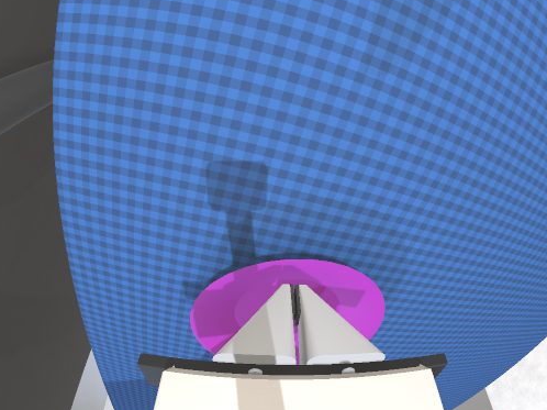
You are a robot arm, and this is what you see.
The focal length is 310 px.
The distance between the camera and the plate seen at <263, 279> comes out to 212 millimetres.
Out of the point at <146, 243> and the point at <45, 13>, closest to the camera is the point at <146, 243>.
In the real scene, the point at <146, 243> and the plate seen at <263, 279> are separated by 85 millimetres, point to point.
